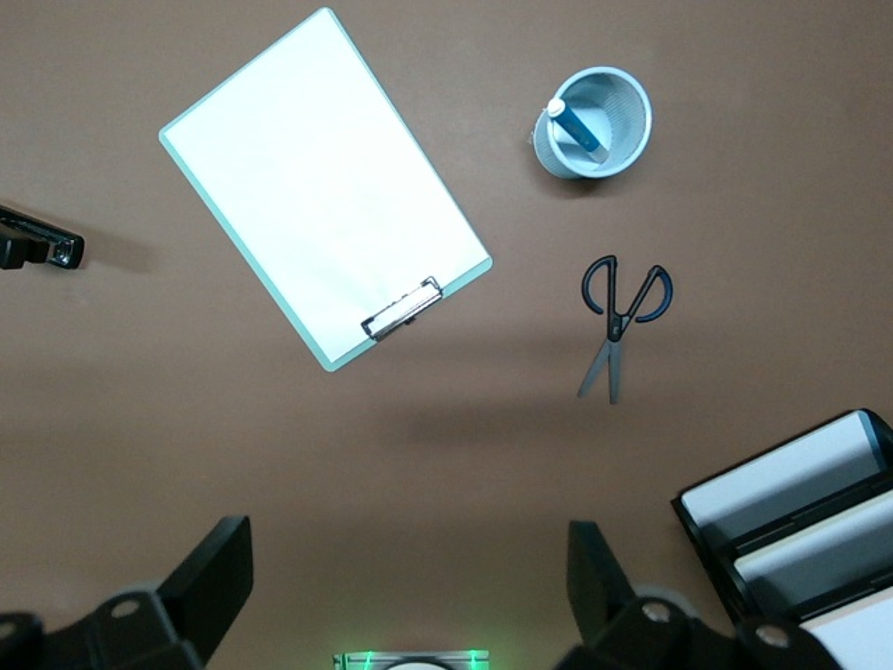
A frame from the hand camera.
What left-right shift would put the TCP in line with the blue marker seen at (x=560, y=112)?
Right: 10.5 cm
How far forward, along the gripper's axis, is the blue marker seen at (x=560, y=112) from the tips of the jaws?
~30.5 cm
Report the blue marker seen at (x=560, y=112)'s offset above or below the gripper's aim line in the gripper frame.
Up: 21.1 cm
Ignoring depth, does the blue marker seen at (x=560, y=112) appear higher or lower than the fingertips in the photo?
Higher
